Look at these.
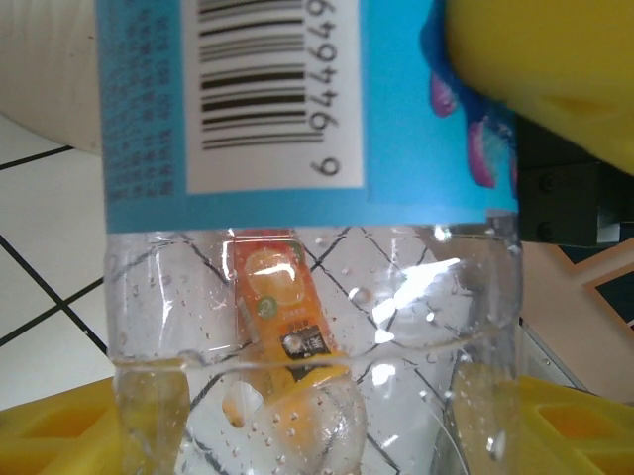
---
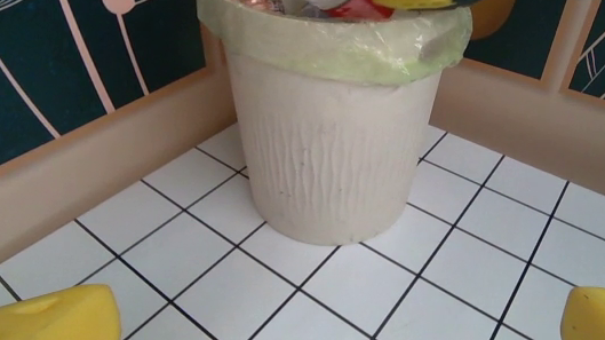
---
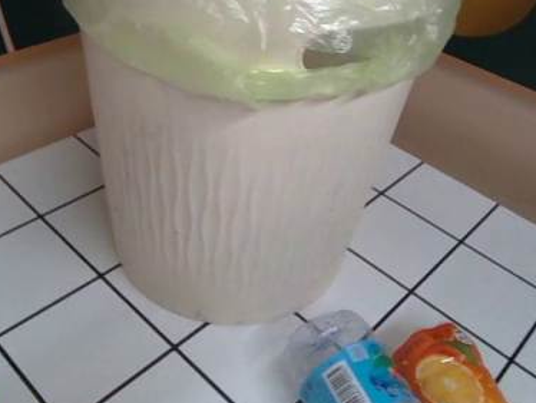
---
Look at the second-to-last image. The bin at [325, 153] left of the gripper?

Yes.

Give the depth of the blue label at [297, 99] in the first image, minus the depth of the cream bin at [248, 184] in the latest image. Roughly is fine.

-311 millimeters.

